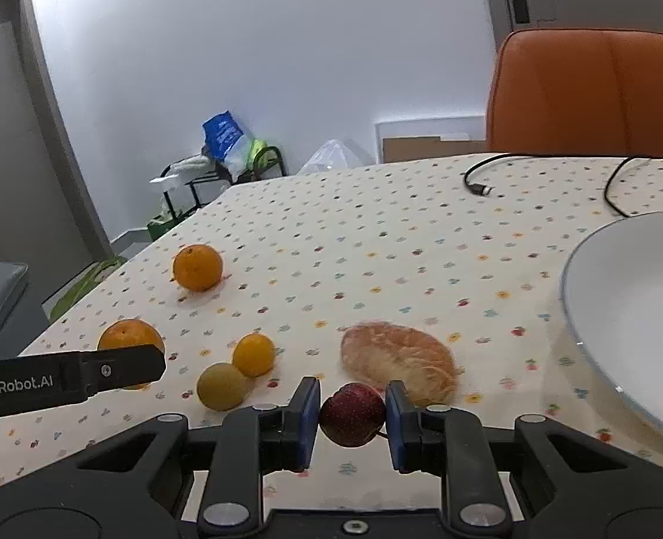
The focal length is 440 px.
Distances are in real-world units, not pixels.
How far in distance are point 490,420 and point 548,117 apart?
478 mm

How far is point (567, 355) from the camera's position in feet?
0.668

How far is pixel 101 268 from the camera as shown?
8.154 feet

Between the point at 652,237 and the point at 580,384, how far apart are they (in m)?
0.117

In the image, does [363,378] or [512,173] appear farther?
[512,173]

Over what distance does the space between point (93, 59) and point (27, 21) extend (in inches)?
22.07

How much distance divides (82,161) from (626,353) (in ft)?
9.459

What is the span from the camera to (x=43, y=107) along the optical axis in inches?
82.95

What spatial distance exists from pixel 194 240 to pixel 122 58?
84.55 inches

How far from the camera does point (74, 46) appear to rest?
6.790ft

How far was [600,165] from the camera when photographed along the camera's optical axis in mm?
409

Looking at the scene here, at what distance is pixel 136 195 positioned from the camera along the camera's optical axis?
2.494m

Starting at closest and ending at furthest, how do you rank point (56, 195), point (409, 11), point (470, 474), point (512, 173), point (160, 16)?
1. point (470, 474)
2. point (512, 173)
3. point (409, 11)
4. point (160, 16)
5. point (56, 195)

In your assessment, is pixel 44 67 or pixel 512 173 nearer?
pixel 512 173

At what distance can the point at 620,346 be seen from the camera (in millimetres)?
184

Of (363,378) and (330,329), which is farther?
(330,329)

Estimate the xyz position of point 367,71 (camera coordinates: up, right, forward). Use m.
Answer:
(0.791, 0.137, 1.623)

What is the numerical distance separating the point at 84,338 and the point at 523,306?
0.348 metres

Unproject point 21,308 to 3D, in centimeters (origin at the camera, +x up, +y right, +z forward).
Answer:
(-12.7, -111.5, 127.7)

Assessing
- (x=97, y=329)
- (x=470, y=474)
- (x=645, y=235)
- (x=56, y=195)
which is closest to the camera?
(x=470, y=474)

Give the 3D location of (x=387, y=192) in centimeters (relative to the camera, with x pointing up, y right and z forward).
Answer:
(8.1, 5.8, 45.6)

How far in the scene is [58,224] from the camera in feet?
7.780

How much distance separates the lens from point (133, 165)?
2377 mm
